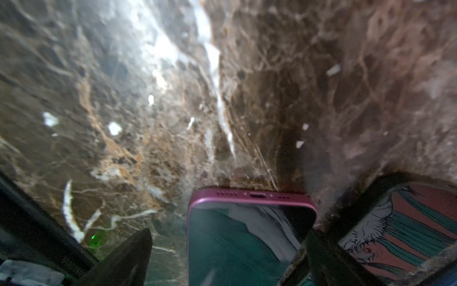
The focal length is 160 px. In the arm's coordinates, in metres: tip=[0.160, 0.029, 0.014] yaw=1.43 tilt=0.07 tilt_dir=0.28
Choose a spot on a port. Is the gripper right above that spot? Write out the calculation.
Port: pixel (259, 196)
Going straight down, the gripper lands at: (227, 237)
Offset right in the image ≈ 0.016 m
Offset up in the image ≈ 0.028 m
Image right, in the arm's axes = (cos(yaw), sin(yaw)) = (cos(1.43), sin(1.43)) = (0.140, 0.990)
Image up, in the arm's axes = (-sin(yaw), cos(yaw)) = (-0.990, 0.140)
Move = offset right × image right + offset up × image up = 0.016 × (0.140, 0.990) + 0.028 × (-0.990, 0.140) = (-0.025, 0.020) m
Target = tip + move = (0.160, 0.029) + (-0.025, 0.020) = (0.135, 0.049) m
Distance to move = √((-0.025)² + 0.020²) = 0.032 m
Lined up (within 0.02 m)? 0.032 ≥ 0.02, so no
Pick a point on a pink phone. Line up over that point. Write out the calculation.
Pink phone: pixel (248, 228)
Going straight down, the gripper lands at: (227, 237)
Offset right in the image ≈ 0.011 m
Offset up in the image ≈ 0.007 m
Image right, in the arm's axes = (cos(yaw), sin(yaw)) = (cos(1.43), sin(1.43)) = (0.140, 0.990)
Image up, in the arm's axes = (-sin(yaw), cos(yaw)) = (-0.990, 0.140)
Move = offset right × image right + offset up × image up = 0.011 × (0.140, 0.990) + 0.007 × (-0.990, 0.140) = (-0.005, 0.012) m
Target = tip + move = (0.160, 0.029) + (-0.005, 0.012) = (0.155, 0.041) m
Distance to move = √((-0.005)² + 0.012²) = 0.013 m
Lined up already (within 0.02 m)? 0.013 < 0.02, so yes
